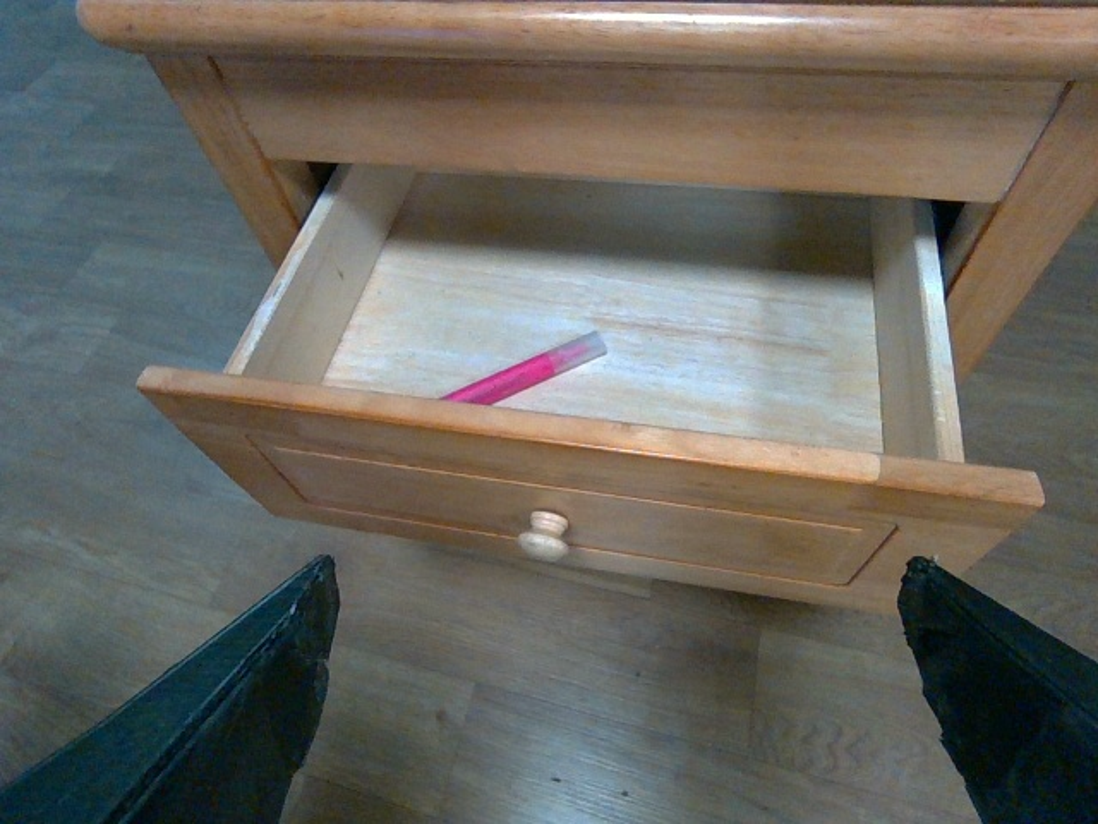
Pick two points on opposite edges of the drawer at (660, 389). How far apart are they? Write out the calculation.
Physical size ≈ 35.0 cm
Edge pixels: (228, 363), (956, 408)
Apparent size = √((956 − 228)² + (408 − 363)²) = 729 px
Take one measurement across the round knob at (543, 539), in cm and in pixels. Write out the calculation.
Physical size ≈ 2.2 cm
Edge pixels: (543, 512), (543, 560)
Apparent size = 560 − 512 = 48 px
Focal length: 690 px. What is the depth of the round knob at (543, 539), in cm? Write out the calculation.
Distance = focal length × physical size / apparent size = 690 × 2.2 / 48 = 31.6 cm
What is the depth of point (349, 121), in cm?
34.2
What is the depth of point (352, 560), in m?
0.690
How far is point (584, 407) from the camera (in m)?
0.404
